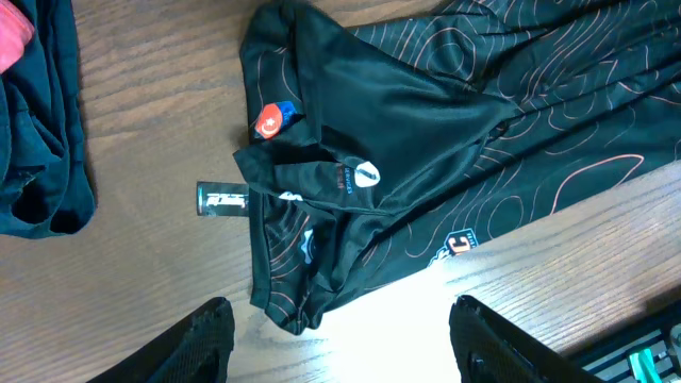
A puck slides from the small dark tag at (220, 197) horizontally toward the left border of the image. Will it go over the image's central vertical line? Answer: no
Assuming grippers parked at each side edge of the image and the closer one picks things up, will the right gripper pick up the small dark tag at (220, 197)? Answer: no
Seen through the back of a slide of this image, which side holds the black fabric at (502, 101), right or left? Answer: left
